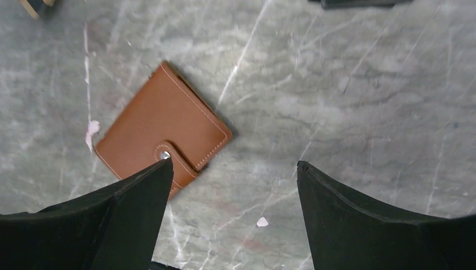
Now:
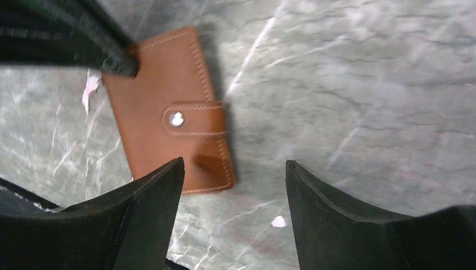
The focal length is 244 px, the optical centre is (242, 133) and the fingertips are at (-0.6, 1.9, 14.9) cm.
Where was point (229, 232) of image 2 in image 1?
[223, 236]
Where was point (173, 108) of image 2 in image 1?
[163, 146]
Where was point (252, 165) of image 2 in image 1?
[236, 179]
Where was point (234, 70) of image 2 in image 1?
[212, 106]
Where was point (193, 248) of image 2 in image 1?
[195, 254]
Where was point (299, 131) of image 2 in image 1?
[268, 149]
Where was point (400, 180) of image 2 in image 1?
[347, 177]
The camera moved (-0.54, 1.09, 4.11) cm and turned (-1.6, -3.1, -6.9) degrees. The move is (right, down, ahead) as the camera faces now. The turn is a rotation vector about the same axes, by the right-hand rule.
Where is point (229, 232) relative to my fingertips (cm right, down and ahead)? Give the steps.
In image 1: (223, 236)
Lens distortion: small
Without the rotation = (223, 236) rotated by (1.6, 3.1, 6.9) degrees = (225, 225)
Shift in y = 225 − 232 = -7 px, too small to triangulate
Estimated depth ≈ 18.0 cm
Right of the camera = (x − centre x) × depth / focal length = (229 − 242) × 18.0 / 244 = -1.0 cm
Down from the camera = (y − centre y) × depth / focal length = (232 − 133) × 18.0 / 244 = 7.3 cm
From the fingertips = (right, down, depth) − fingertips = (-1.0, 7.3, 18.0) − (-0.6, 1.9, 14.9) = (-0.4, 5.4, 3.1) cm
Between the fingers? no
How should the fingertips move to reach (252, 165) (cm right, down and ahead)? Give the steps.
In image 1: (236, 179)
Lens distortion: small
Without the rotation = (236, 179) rotated by (1.6, 3.1, 6.9) degrees = (244, 172)
Shift in x = 244 − 252 = -8 px, too small to triangulate
Estimated depth ≈ 16.3 cm
Right of the camera = (x − centre x) × depth / focal length = (252 − 242) × 16.3 / 244 = 0.7 cm
Down from the camera = (y − centre y) × depth / focal length = (165 − 133) × 16.3 / 244 = 2.1 cm
From the fingertips = (right, down, depth) − fingertips = (0.7, 2.1, 16.3) − (-0.6, 1.9, 14.9) = (1.3, 0.2, 1.4) cm
Between the fingers? maybe
